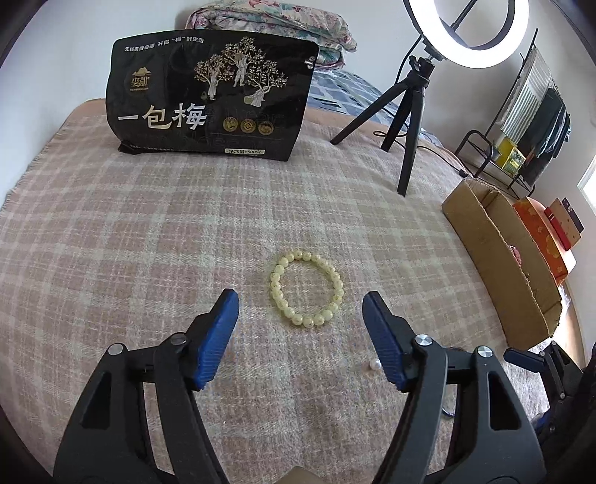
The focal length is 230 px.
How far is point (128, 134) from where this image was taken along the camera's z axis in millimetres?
198

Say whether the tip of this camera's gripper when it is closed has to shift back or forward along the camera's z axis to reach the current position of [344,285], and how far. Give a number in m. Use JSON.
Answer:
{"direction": "forward", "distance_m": 0.050}

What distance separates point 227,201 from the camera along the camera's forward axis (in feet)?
0.672

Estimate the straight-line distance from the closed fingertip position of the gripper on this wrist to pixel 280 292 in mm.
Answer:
33

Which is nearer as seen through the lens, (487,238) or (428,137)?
(487,238)

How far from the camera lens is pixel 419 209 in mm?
289

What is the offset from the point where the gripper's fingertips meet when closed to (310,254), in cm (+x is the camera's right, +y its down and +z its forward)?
(1.0, -1.9, 5.9)

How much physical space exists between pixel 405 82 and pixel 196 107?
0.886 feet

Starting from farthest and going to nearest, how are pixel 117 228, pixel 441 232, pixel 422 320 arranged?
pixel 441 232
pixel 422 320
pixel 117 228

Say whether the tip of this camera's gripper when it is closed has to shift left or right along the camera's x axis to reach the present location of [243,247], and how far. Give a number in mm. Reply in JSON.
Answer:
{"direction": "left", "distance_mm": 43}

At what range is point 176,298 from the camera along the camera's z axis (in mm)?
137

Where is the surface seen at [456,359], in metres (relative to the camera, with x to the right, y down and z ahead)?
(0.057, 0.045, 0.059)

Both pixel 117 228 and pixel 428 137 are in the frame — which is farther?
pixel 428 137

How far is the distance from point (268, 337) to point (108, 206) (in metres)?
0.187

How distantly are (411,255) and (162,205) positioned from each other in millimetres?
252

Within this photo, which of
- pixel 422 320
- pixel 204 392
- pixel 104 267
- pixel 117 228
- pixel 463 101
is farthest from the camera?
pixel 463 101

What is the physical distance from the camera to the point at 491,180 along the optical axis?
174.4cm

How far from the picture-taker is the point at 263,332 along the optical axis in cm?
14.0

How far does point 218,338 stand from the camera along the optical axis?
8.3cm

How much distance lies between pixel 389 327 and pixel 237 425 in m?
0.106

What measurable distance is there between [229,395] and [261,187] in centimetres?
18.9

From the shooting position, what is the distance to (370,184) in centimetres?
29.0

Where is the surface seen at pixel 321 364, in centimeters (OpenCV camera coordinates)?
(1.5, 8.6, 13.5)

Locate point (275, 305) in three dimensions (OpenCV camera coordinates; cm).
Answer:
(-1.6, 4.9, 15.5)

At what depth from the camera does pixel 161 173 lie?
20.7 centimetres

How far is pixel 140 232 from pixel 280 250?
0.396 ft

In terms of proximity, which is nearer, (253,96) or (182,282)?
(182,282)
